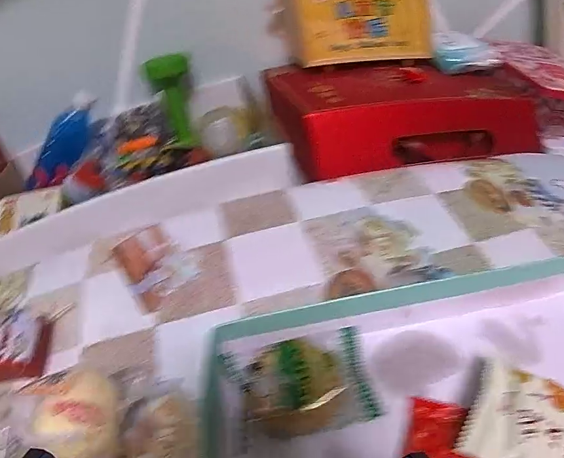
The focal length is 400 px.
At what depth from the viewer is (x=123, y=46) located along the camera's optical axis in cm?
55.0

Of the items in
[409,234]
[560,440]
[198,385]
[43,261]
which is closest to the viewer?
[560,440]

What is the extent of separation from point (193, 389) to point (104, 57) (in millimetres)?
544

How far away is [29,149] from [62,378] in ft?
1.829

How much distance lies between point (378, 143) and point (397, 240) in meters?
0.177

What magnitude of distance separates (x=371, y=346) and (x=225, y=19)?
1.762ft

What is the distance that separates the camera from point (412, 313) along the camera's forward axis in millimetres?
228

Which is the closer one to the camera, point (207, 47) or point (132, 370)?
point (132, 370)

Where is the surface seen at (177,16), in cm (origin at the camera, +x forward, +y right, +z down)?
(54.6, -14.0, -33.6)

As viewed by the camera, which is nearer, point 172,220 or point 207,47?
point 172,220

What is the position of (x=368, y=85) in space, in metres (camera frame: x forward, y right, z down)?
(0.486, 0.112, -0.187)

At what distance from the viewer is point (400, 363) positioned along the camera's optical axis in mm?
212

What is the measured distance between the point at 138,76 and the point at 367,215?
45.3cm

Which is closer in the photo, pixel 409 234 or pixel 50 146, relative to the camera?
pixel 409 234

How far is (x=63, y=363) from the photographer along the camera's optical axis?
24.6 centimetres

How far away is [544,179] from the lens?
1.114 feet

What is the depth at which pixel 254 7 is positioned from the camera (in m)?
0.562

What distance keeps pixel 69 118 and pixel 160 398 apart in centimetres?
46.3

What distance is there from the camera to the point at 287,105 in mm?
489

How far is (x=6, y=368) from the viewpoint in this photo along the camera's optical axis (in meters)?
0.225

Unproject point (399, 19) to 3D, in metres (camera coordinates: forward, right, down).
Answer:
(0.515, 0.176, -0.312)

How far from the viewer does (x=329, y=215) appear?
1.069 feet

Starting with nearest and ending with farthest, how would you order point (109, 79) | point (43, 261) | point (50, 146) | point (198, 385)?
point (198, 385) → point (43, 261) → point (50, 146) → point (109, 79)
